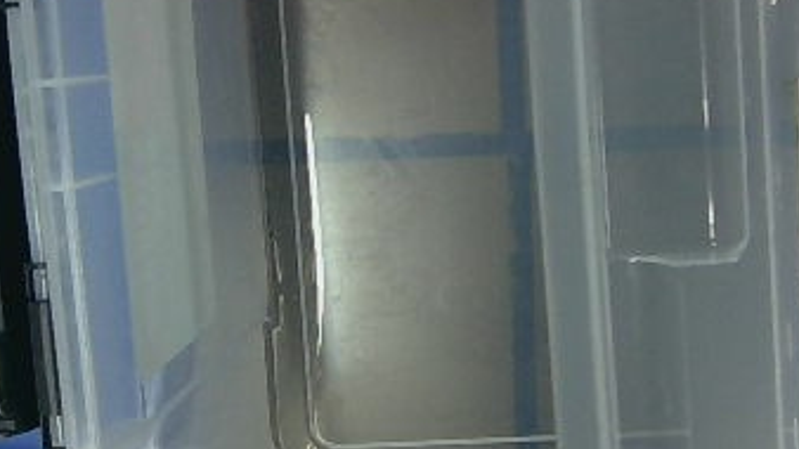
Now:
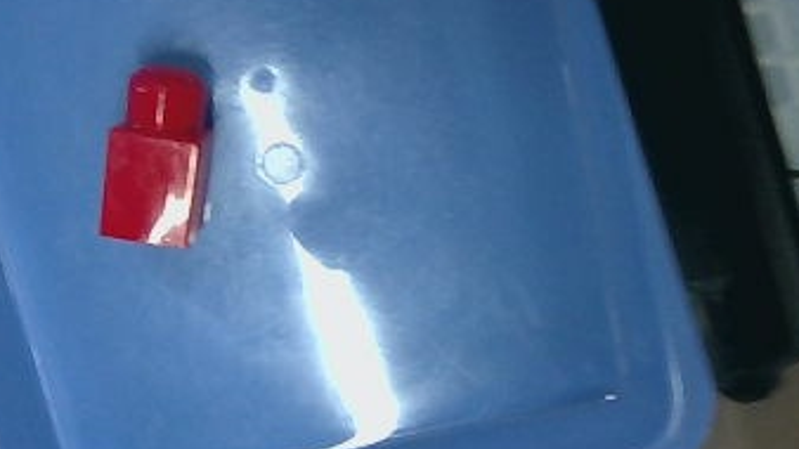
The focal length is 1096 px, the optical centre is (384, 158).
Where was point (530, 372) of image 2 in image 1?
hidden
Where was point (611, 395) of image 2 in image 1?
hidden
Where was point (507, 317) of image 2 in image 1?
hidden
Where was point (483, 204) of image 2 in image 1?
hidden
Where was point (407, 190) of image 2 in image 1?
out of view
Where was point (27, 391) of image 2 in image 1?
out of view
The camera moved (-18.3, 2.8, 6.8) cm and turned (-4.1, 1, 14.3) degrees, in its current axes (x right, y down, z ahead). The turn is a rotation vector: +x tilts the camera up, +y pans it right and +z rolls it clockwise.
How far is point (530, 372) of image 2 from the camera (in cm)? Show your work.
Match in image 1: hidden, so can't triangulate
Estimated depth ≈ 41.0 cm
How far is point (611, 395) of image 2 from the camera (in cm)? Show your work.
Match in image 1: hidden, so can't triangulate
Estimated depth ≈ 40.8 cm
